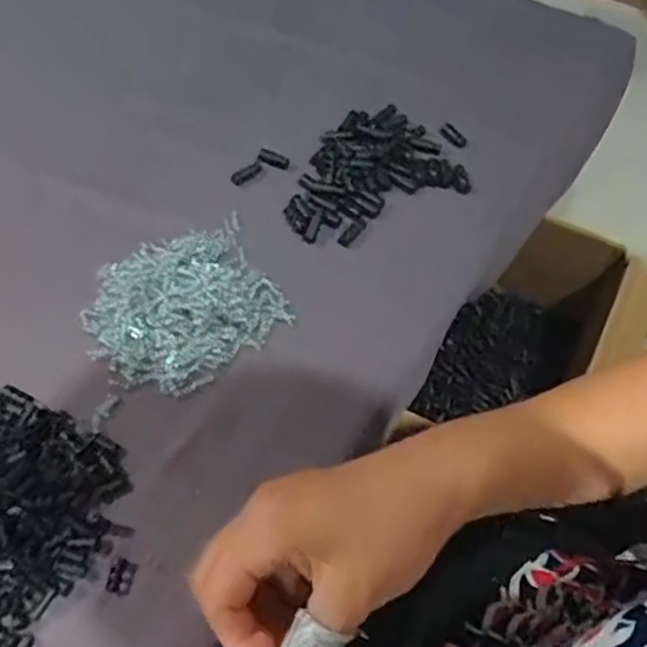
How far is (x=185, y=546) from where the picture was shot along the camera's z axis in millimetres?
371

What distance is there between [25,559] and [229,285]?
0.199 m

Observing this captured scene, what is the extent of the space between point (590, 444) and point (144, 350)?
0.261 meters

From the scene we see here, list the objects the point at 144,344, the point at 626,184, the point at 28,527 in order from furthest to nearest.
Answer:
the point at 626,184 → the point at 144,344 → the point at 28,527

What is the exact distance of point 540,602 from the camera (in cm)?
40.9

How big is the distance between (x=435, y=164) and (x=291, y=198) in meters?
0.116

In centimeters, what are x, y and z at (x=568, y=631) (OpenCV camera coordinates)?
(13.4, 16.9, 37.4)

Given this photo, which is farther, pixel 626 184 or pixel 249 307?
pixel 626 184

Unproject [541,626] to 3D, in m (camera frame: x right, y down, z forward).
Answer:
(0.125, 0.174, 0.391)

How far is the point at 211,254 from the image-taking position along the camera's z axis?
468 mm

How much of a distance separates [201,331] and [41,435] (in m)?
0.110

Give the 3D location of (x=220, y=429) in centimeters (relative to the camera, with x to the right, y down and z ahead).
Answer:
(-6.1, 6.3, 40.4)

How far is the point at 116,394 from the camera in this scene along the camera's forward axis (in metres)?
0.407

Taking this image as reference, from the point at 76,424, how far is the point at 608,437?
0.290 metres

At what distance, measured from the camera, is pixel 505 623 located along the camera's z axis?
0.401m

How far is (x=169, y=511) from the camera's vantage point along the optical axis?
37.7cm

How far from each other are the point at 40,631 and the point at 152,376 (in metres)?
0.148

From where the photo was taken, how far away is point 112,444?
0.393 m

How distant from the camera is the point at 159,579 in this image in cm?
36.3

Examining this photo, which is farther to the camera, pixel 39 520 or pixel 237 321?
pixel 237 321

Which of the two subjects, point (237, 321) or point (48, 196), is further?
point (48, 196)

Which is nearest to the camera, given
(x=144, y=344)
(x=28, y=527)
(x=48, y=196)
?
(x=28, y=527)

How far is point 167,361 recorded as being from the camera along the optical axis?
1.378ft
